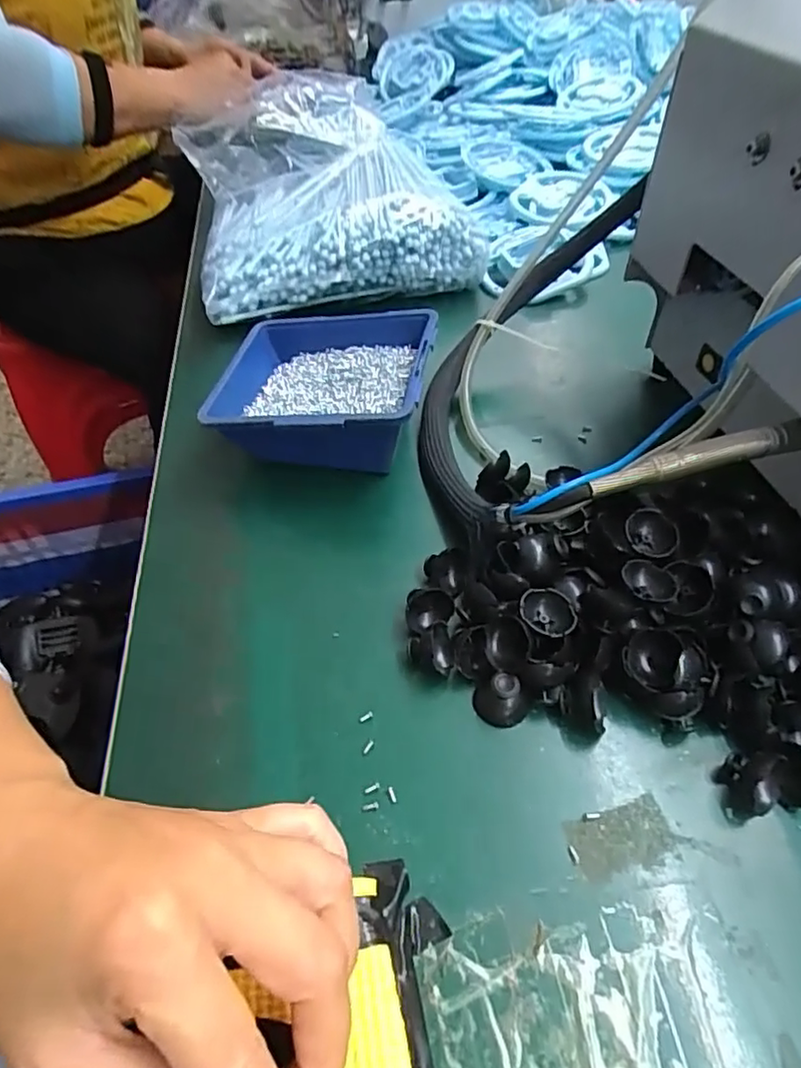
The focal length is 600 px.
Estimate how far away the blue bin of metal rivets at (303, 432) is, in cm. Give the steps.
Opposite edges: (208, 394), (421, 393)
True size ≈ 14.6 cm
Size in the image = √((421 − 208)² + (394 − 393)²) = 213 px
Distance from the camera = focal length × true size ÷ size in the image = 600 × 14.6 ÷ 213 = 41.1 cm
